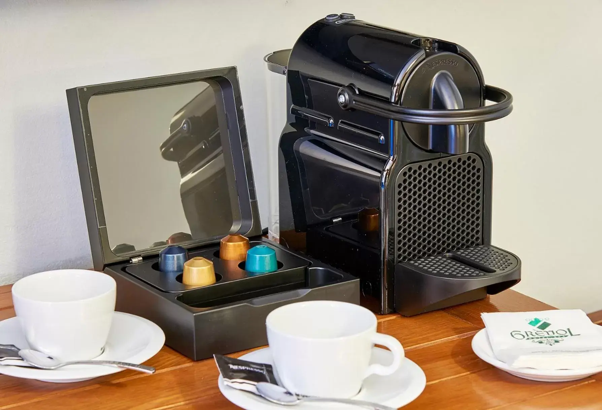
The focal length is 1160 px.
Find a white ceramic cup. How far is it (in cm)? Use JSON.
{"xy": [327, 347], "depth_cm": 81.5}
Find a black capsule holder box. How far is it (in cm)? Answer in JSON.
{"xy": [226, 298], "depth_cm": 101.4}
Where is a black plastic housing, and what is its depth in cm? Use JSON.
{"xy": [385, 161], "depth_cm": 100.7}
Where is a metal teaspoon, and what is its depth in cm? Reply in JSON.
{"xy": [56, 363], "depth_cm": 88.5}
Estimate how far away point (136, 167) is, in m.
1.127
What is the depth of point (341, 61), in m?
1.046
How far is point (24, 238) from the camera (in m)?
1.159
